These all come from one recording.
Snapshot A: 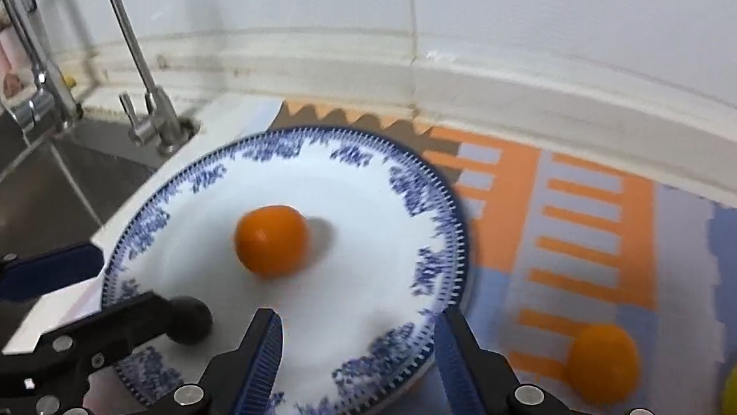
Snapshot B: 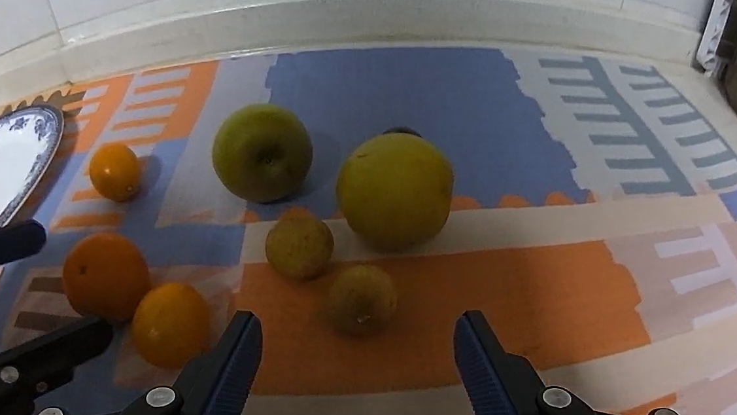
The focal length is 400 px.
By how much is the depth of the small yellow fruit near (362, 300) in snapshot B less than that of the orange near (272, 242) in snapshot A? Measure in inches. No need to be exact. 2
